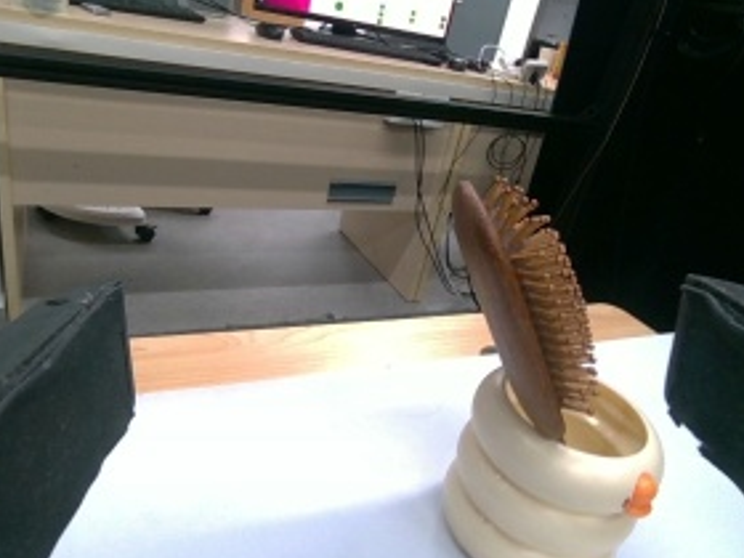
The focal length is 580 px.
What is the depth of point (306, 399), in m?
0.432
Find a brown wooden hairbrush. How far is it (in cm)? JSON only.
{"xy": [519, 267], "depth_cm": 24.1}
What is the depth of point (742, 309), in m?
0.081
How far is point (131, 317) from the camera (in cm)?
154.8
